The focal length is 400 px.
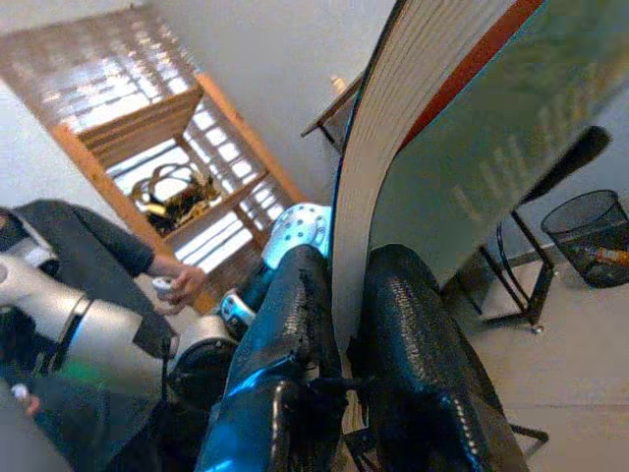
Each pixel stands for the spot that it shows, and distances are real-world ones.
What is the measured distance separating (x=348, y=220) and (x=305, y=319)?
0.020m

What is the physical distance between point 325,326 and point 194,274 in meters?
0.944

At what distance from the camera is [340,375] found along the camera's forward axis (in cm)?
6.4

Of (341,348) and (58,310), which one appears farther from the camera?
(58,310)

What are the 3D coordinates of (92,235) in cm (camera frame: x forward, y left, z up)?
(94.3, 52.3, -0.4)

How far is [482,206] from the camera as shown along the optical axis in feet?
0.396

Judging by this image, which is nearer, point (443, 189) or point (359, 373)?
point (359, 373)

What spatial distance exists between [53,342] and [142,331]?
71 mm

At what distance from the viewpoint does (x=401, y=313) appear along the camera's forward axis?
0.220 ft

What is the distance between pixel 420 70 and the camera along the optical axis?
67mm

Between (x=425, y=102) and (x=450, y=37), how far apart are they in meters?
0.011

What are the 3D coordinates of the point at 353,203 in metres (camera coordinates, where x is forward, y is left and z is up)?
(0.073, -0.007, 0.006)

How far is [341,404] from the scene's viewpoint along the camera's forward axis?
6.3 centimetres

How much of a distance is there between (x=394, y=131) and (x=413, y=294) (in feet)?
0.095

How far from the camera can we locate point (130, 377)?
0.340 meters

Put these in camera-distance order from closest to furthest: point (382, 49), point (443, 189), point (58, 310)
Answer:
point (382, 49) < point (443, 189) < point (58, 310)

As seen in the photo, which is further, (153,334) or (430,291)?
(153,334)

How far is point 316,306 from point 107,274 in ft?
3.193

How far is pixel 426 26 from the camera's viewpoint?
6.4 cm

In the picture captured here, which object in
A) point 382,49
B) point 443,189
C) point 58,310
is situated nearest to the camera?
point 382,49

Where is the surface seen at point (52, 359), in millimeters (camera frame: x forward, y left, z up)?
(314, 206, -99)

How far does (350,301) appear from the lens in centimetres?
7.8

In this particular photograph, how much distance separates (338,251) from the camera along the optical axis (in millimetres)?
75
